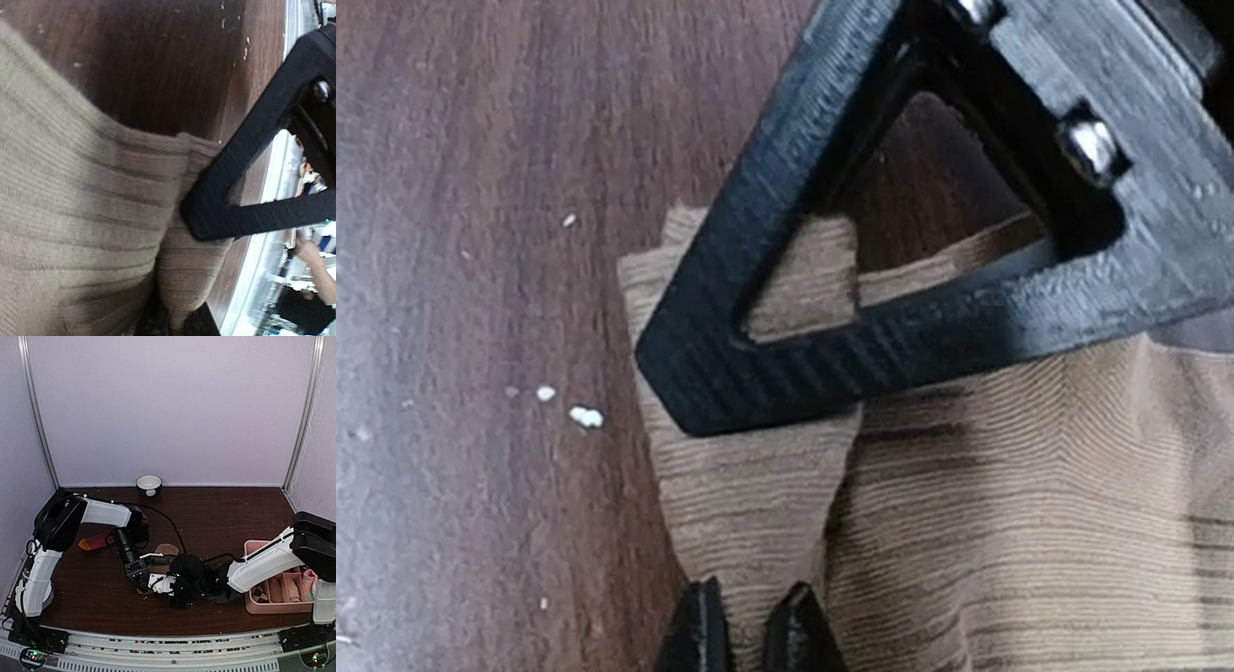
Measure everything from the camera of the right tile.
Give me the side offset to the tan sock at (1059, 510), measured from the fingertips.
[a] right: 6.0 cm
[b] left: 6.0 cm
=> [a]
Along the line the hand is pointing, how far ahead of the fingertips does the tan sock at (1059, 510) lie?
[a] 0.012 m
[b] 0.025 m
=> [b]
